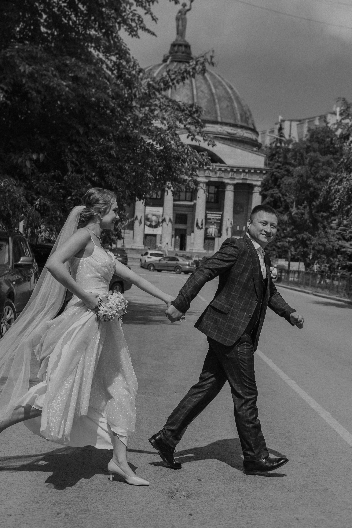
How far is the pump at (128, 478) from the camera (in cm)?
498.7
